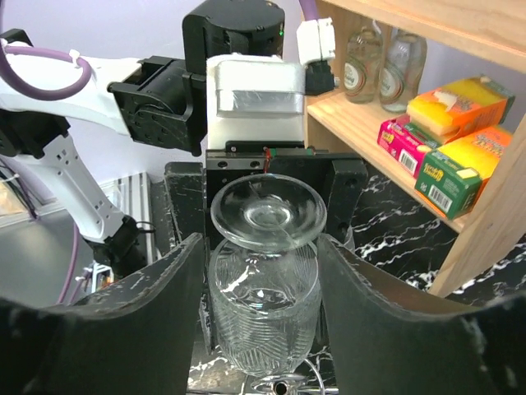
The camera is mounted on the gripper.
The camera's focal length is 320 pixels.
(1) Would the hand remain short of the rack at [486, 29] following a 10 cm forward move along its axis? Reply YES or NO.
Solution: YES.
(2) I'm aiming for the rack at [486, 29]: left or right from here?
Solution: Right.
